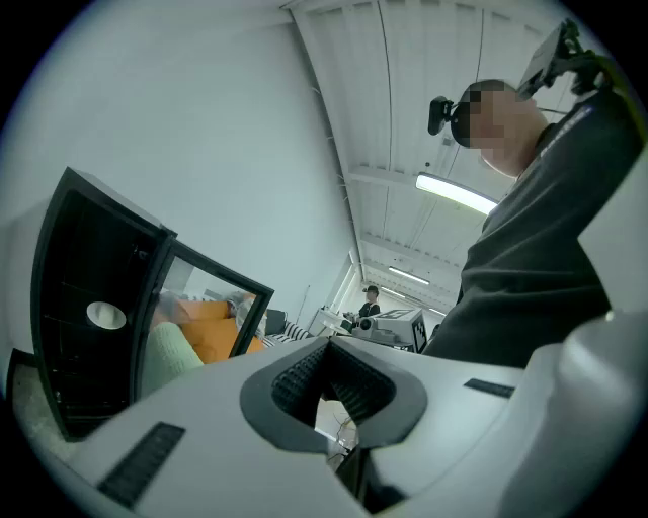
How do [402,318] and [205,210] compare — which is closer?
[402,318]

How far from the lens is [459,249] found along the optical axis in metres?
2.114

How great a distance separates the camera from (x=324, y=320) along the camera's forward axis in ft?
9.318

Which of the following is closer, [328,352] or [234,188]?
[328,352]

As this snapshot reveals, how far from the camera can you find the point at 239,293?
492 mm

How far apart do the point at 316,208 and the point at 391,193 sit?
1125 millimetres

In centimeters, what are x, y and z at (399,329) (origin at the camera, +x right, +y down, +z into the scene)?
(9.2, 8.8, 17.4)

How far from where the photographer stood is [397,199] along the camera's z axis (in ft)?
6.768

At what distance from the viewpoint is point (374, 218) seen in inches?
106.73

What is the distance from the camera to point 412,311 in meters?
0.195

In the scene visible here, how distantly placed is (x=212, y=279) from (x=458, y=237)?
286.9 cm

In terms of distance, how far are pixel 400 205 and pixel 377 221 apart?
648 millimetres

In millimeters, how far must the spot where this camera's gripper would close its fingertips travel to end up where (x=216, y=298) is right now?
514

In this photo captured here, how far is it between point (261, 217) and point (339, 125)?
4.284 feet

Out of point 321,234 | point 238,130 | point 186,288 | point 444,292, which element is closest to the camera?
point 186,288

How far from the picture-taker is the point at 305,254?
76.41 inches

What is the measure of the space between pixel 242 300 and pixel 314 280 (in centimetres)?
185.9

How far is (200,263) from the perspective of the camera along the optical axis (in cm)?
38.2

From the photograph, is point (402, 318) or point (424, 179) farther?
point (424, 179)

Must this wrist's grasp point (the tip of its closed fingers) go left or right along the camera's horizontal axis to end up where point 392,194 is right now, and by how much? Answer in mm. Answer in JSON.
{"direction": "right", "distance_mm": 941}

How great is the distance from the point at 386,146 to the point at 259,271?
1.930 meters

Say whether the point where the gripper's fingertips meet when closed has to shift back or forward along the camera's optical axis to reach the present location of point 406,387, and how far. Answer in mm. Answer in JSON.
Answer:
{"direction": "back", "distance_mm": 67}

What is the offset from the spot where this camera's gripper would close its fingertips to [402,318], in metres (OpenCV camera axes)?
(0.090, 0.022, 0.069)

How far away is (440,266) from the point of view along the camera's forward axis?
2587mm

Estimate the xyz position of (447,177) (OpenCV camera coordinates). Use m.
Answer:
(1.360, -0.938, 1.345)

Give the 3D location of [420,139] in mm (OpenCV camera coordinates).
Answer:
(942, -1221, 1155)

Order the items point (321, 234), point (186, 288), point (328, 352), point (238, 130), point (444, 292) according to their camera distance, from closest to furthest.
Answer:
point (328, 352)
point (186, 288)
point (238, 130)
point (321, 234)
point (444, 292)
